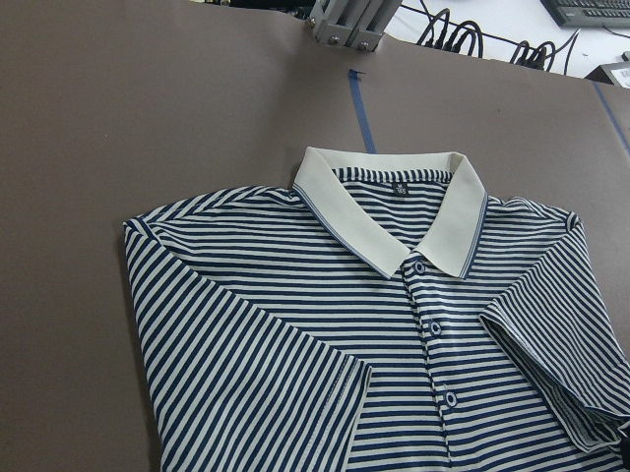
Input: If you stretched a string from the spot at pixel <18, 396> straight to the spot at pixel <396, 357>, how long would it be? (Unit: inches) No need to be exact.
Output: 9
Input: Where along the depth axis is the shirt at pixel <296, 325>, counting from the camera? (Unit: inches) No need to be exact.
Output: 12
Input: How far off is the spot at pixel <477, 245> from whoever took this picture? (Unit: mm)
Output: 392
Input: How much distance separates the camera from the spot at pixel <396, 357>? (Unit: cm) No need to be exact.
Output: 32
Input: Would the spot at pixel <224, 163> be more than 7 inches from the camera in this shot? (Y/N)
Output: Y
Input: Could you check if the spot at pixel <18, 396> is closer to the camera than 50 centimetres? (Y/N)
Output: Y
